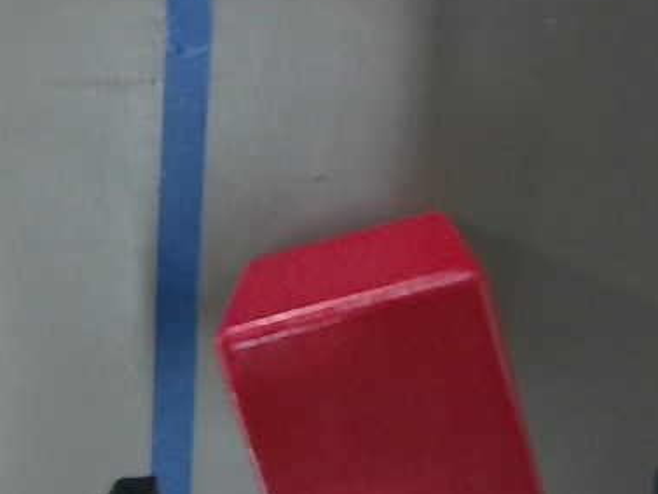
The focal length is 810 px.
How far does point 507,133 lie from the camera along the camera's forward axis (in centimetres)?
18.1

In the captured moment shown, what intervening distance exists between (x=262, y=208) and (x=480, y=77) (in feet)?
0.19

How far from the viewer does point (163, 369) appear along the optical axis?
0.20 meters

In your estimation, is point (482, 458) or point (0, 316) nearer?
point (482, 458)

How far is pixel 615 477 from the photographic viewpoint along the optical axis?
202 mm

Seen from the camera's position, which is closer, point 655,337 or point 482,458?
point 482,458

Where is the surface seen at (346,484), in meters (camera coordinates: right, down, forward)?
(0.003, 0.042, 0.147)

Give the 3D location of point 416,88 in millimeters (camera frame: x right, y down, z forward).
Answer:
(19, -35, 178)

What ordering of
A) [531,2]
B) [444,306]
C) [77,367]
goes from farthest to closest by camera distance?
1. [77,367]
2. [531,2]
3. [444,306]

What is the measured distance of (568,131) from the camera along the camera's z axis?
18.0cm

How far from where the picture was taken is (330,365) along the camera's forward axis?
0.14 m

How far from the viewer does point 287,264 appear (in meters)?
0.18

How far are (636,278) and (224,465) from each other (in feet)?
0.35

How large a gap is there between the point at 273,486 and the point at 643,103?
0.11 metres

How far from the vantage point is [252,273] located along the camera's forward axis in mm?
176

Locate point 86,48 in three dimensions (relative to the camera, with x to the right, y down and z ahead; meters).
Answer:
(-0.053, -0.044, 0.177)

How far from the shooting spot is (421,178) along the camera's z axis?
18.4 centimetres

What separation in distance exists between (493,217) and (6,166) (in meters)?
0.11

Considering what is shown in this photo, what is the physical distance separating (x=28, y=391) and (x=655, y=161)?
156 mm

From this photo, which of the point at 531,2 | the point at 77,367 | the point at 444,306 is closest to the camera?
the point at 444,306

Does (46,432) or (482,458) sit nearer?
(482,458)

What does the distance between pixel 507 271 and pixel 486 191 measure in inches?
0.78

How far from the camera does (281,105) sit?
18.0cm
